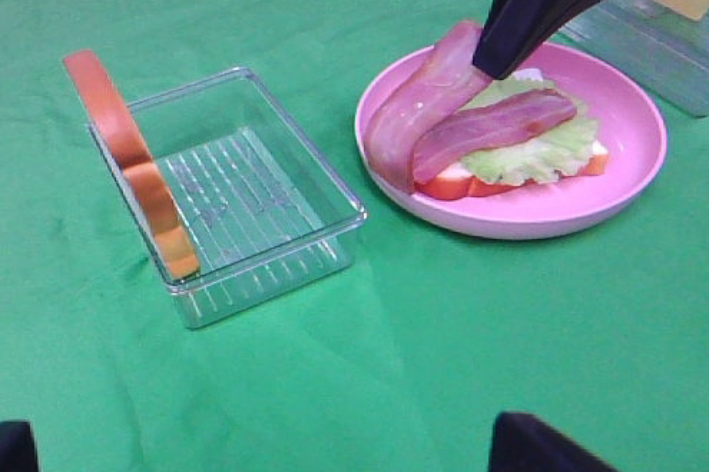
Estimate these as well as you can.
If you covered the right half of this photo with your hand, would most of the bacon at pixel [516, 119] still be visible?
no
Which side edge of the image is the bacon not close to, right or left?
left
